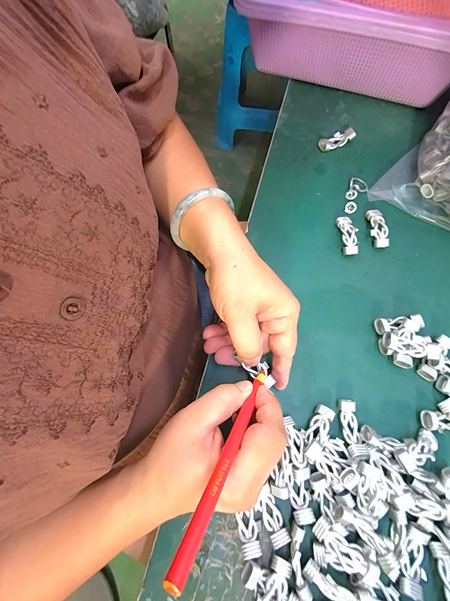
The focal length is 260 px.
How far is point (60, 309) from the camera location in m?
0.144

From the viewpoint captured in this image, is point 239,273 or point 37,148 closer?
point 37,148

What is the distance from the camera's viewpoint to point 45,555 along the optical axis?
176 mm

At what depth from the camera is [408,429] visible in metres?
0.224

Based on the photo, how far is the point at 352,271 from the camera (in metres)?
0.275

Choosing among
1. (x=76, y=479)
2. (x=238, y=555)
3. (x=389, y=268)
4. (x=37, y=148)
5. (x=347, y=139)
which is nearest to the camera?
(x=37, y=148)

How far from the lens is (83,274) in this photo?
0.493 ft

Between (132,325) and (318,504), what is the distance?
20.4 cm

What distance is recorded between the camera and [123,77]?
0.188 meters

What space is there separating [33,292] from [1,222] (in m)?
0.035

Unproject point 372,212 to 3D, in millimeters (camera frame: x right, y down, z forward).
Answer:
(164, -98, 286)

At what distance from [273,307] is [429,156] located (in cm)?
26.8

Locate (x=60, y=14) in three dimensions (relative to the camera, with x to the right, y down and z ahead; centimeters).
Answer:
(-8.3, -14.4, 13.0)

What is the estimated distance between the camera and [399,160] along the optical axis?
1.040 ft

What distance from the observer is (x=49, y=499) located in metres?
0.164

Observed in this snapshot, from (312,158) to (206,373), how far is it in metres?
0.288

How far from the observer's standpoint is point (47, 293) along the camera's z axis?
0.136 m

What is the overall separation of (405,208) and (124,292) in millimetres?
315

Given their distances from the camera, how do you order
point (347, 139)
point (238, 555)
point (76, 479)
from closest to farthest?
point (76, 479) < point (238, 555) < point (347, 139)

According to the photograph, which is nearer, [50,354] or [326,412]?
[50,354]

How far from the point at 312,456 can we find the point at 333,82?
0.444 metres

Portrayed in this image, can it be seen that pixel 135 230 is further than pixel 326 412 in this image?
No

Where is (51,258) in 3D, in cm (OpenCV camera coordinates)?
(-9.2, -2.2, 13.7)
